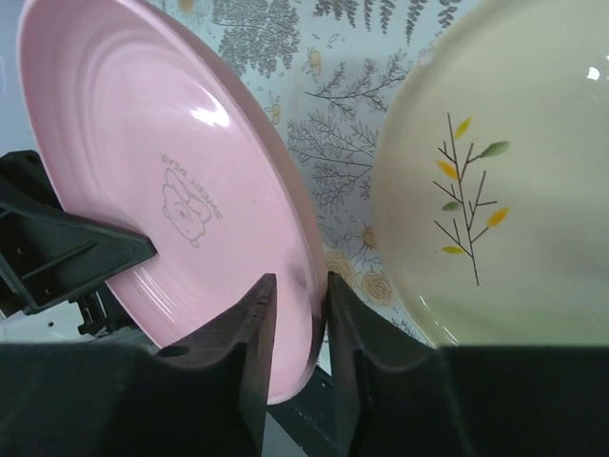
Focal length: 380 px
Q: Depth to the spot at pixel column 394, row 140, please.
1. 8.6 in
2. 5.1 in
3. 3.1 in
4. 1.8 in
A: 1
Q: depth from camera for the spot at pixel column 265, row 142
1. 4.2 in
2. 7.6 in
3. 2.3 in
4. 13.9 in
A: 1
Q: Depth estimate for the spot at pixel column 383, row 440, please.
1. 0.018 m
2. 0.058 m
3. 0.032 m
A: 2
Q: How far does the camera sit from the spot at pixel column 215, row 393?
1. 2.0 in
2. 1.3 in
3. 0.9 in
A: 1
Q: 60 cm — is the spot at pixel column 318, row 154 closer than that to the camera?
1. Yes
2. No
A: 1
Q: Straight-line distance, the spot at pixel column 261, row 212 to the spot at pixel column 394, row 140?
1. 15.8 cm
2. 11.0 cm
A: 2
